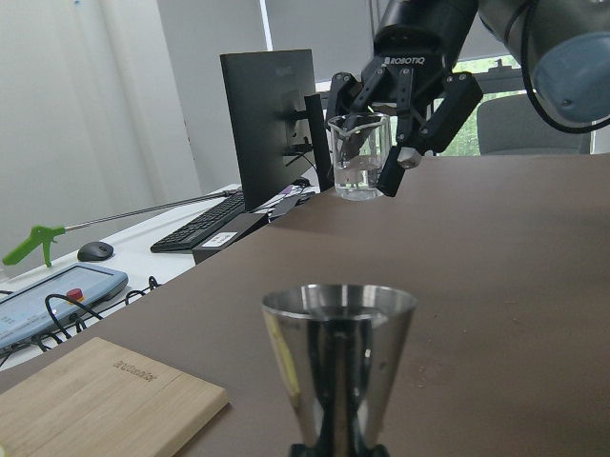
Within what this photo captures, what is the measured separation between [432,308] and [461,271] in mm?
106

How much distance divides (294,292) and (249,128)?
819 millimetres

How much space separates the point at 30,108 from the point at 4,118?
148mm

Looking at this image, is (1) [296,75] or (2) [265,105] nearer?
(2) [265,105]

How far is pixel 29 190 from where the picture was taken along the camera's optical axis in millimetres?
2381

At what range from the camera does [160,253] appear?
1.165m

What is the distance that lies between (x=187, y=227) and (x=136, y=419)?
90.5 centimetres

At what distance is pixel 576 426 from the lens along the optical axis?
352mm

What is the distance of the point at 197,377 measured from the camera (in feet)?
1.511

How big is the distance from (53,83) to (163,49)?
0.722m

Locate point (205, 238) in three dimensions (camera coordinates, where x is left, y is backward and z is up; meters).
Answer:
(0.270, -1.195, -0.020)

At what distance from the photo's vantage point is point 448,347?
0.470 m

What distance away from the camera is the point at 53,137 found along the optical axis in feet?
8.127

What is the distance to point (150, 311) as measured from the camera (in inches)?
25.60

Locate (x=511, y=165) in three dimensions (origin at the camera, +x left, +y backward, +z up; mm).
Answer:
(-503, -1083, 161)

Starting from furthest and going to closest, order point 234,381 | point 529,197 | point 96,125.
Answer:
point 96,125, point 529,197, point 234,381

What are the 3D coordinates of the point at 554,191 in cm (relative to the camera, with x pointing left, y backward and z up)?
(-48.2, -85.8, 7.6)

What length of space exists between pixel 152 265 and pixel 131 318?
0.471 metres

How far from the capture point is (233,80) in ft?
2.829

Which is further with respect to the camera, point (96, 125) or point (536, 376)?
point (96, 125)

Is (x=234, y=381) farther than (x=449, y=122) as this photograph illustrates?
Yes

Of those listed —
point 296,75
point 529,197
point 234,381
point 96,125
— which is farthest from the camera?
point 96,125

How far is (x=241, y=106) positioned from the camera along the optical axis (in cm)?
89.3
